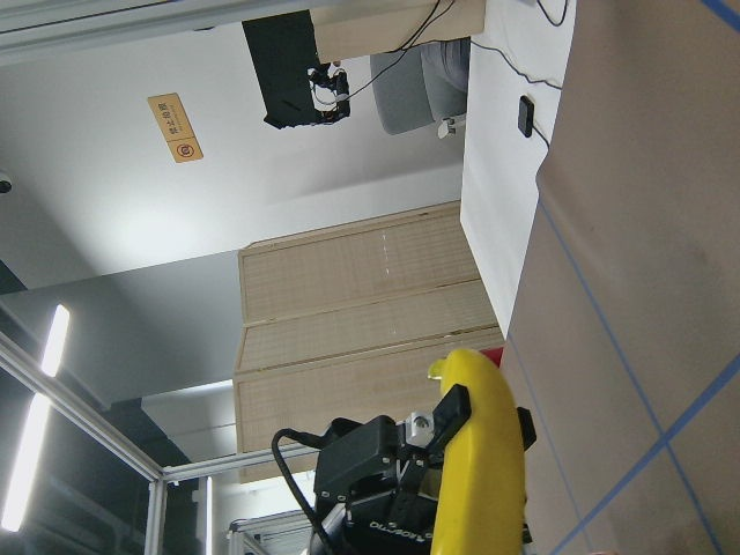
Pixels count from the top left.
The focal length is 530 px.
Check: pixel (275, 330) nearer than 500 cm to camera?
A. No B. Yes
B.
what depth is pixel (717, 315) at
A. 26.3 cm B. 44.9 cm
B.
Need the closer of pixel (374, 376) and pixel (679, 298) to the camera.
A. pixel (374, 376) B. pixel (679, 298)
B.
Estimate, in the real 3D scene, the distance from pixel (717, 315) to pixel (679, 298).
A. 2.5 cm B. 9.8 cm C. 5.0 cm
C.
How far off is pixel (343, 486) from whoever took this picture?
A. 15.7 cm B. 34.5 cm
B.
